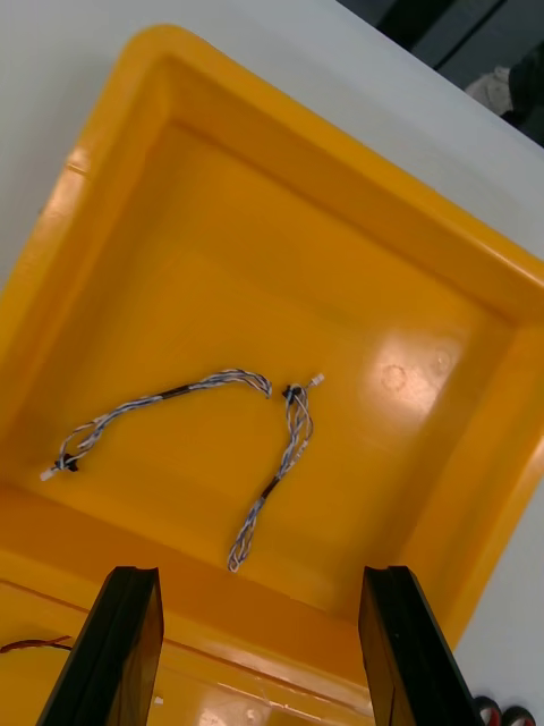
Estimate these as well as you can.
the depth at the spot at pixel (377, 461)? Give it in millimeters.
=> 342 mm.
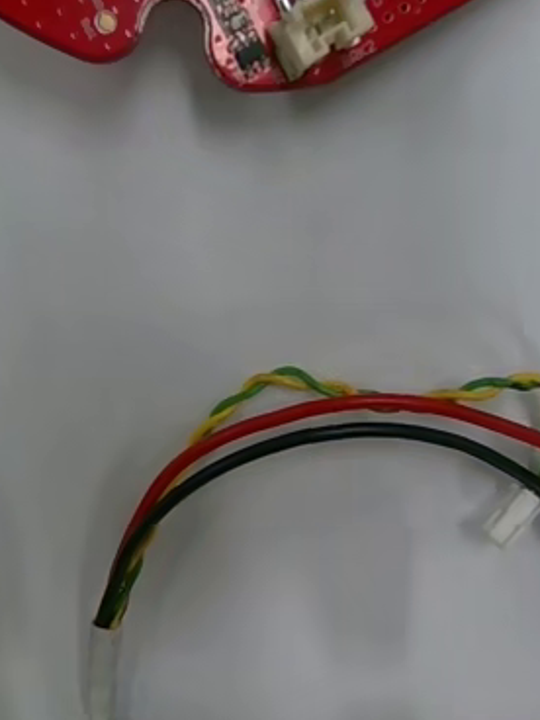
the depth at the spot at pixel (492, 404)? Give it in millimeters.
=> 104 mm.
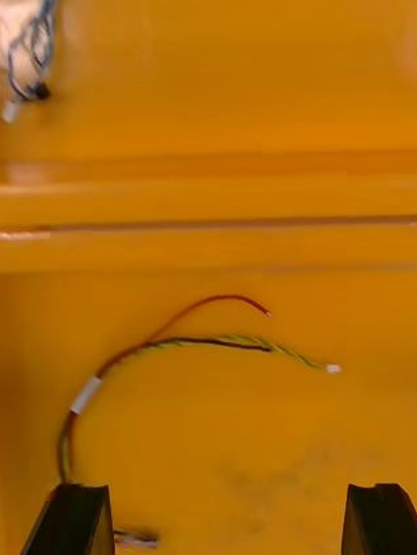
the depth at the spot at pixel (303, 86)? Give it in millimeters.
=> 226 mm.
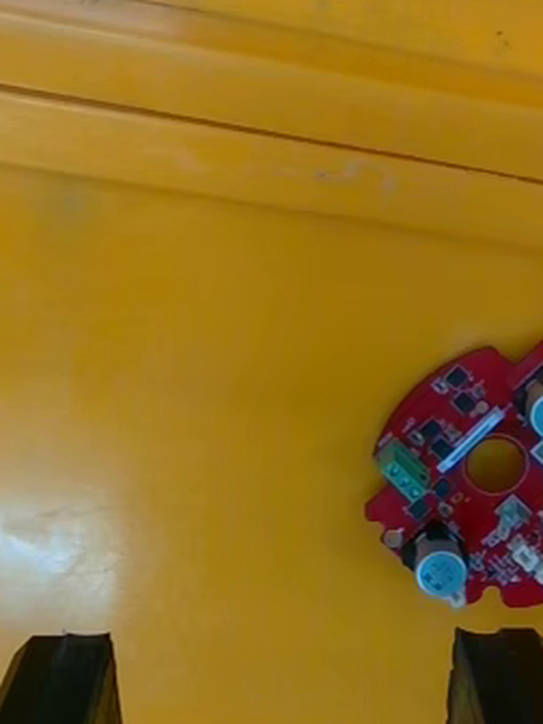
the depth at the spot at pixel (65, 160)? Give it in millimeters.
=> 177 mm.
